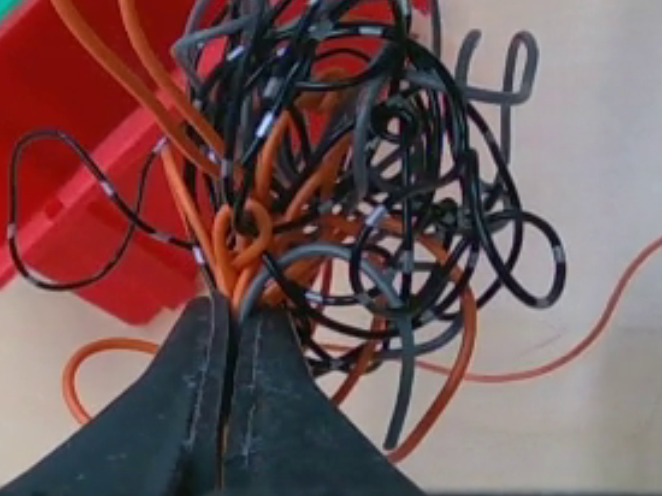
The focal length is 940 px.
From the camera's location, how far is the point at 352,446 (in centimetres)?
8.9

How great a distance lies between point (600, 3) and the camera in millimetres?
337

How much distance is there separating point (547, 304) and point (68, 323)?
0.21 metres

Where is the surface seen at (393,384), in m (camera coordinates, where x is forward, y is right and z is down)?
(0.316, 0.020, 0.045)

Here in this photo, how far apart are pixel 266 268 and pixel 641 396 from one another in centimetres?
17.0

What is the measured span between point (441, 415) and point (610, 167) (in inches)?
3.82

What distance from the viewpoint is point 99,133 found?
0.43m

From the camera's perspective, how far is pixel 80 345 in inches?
15.43

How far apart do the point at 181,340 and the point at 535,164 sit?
0.22 meters

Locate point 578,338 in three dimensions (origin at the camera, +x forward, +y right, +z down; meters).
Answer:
(0.292, 0.075, 0.027)

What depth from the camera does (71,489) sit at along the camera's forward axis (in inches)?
2.97

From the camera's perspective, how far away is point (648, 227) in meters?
0.30

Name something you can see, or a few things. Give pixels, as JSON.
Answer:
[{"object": "cables", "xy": [345, 167]}]

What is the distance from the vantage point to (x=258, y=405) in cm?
9.9

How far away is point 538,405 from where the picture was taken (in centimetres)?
29.0

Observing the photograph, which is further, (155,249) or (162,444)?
(155,249)

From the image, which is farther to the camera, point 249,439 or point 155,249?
point 155,249
